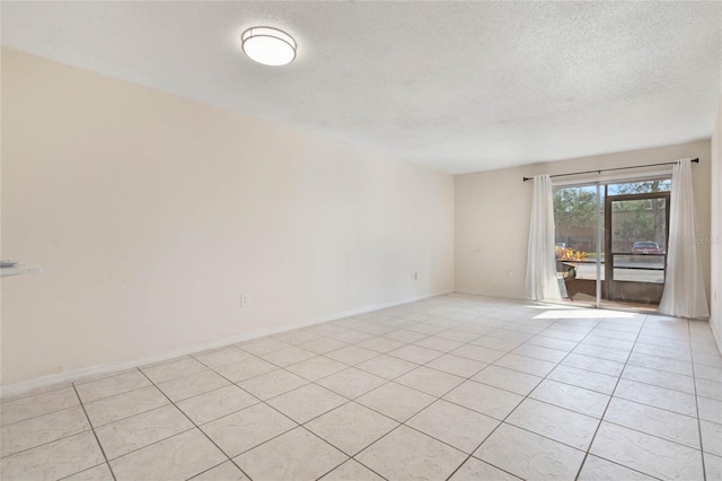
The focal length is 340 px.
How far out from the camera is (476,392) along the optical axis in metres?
2.34

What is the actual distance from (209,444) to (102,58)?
269 centimetres

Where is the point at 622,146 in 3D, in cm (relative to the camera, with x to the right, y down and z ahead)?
(361, -130, 466)

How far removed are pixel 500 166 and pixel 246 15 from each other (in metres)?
5.09

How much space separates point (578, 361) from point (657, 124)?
9.42ft

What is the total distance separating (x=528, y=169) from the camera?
19.1ft

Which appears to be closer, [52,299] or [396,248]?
[52,299]

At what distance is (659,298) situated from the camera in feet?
15.7

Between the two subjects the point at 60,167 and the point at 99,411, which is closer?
the point at 99,411

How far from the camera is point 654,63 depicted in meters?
2.46

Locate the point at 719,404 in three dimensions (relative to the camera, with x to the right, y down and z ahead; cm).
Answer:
(228, 105, 214)

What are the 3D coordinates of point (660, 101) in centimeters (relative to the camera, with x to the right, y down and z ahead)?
(277, -129, 312)

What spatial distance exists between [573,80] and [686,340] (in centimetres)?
294

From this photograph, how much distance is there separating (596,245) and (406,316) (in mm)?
3184

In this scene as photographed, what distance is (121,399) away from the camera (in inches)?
88.9

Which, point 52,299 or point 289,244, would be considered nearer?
point 52,299

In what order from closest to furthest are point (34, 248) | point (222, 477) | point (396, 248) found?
point (222, 477)
point (34, 248)
point (396, 248)

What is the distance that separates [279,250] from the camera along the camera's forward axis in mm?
3818

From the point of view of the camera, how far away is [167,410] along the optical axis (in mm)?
2113

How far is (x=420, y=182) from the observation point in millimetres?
5891

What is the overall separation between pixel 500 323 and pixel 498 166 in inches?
118

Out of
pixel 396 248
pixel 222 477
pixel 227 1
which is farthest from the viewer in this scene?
pixel 396 248

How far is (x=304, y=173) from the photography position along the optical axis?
406cm
